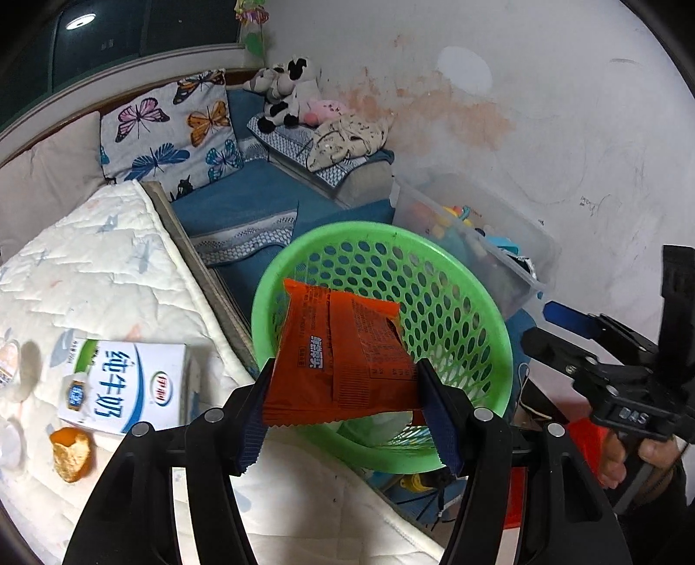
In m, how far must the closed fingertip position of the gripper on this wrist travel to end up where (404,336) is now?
0.295

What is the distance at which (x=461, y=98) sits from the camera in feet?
1.945

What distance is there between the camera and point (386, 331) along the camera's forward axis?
13.8 centimetres

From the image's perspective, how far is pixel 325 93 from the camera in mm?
936

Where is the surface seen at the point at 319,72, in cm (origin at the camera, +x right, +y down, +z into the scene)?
(-11.8, -99.3, 88.2)

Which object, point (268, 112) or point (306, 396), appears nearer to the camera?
point (306, 396)

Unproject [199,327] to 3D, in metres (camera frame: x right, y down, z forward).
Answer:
(-0.122, 0.026, 0.198)

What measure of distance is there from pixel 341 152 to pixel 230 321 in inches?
28.61

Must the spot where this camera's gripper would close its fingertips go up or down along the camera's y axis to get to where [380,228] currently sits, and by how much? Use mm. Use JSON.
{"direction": "up", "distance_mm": 116}

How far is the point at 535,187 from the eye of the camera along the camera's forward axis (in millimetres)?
580

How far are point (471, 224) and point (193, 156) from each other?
3.344ft

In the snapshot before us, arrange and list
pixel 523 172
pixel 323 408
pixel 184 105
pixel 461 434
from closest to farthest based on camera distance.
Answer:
pixel 461 434
pixel 323 408
pixel 523 172
pixel 184 105

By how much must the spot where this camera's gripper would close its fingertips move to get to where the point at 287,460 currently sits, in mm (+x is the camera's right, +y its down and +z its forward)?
(-38, 73, 18)

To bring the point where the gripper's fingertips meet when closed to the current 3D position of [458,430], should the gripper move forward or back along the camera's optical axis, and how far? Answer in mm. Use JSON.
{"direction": "back", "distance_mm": 62}

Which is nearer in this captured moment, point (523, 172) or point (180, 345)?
point (180, 345)

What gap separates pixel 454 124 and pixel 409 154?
0.213m

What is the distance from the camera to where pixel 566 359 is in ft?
0.354

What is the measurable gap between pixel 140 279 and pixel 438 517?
23.87 inches

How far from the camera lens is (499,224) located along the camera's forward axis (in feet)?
2.325

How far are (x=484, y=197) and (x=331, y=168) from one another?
0.500 meters

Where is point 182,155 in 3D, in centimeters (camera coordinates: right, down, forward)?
(-61.3, -52.3, 76.3)

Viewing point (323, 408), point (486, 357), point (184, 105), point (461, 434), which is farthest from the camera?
point (184, 105)

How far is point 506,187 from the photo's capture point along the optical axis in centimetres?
64.9

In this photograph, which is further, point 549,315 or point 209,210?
point 209,210

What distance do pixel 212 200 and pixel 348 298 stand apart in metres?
0.902

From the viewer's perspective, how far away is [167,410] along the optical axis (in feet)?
0.378

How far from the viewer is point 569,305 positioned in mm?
632
